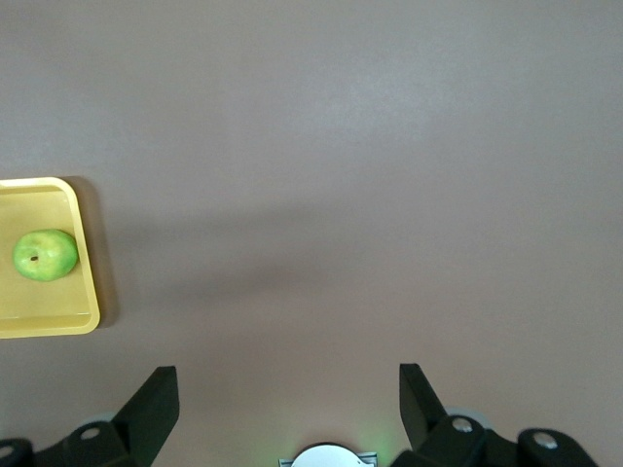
How far away does point (411, 313) sit from the point where this was shot?
Answer: 64.3 centimeters
Say the depth of the tray.
Answer: 64.1 centimeters
Depth reading at point (471, 73)?
Answer: 55.5 centimeters
